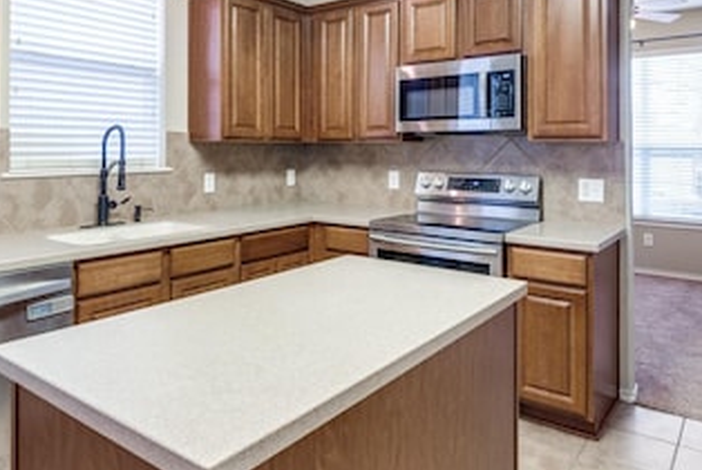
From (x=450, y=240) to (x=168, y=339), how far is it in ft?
6.41

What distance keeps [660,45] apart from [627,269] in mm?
3804

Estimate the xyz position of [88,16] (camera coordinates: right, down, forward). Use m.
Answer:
(-1.41, -1.17, 2.93)

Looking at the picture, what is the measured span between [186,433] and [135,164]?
273cm

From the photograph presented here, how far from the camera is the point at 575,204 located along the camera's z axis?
3.33 metres

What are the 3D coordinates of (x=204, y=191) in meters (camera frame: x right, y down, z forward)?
(-0.95, -0.29, 3.69)

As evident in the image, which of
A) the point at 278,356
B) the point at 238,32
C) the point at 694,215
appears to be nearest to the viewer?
the point at 278,356

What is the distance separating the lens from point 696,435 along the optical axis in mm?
2936

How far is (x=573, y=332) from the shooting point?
109 inches

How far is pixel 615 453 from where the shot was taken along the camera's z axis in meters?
2.76

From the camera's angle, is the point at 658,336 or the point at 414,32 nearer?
the point at 414,32

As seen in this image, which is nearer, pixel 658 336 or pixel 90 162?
pixel 90 162

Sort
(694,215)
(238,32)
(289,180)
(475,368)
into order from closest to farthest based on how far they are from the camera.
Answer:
(475,368), (238,32), (289,180), (694,215)

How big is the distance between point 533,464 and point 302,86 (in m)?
2.59

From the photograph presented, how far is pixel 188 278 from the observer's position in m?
2.79

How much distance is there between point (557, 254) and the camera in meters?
2.77

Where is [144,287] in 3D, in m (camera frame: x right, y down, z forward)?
(-0.92, 0.22, 2.58)

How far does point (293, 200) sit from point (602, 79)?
2343 mm

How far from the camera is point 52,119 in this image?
2841 millimetres

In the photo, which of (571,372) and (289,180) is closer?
(571,372)

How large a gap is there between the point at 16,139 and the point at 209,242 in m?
1.05

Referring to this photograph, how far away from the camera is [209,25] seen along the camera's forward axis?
132 inches

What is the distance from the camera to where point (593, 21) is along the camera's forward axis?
2825mm
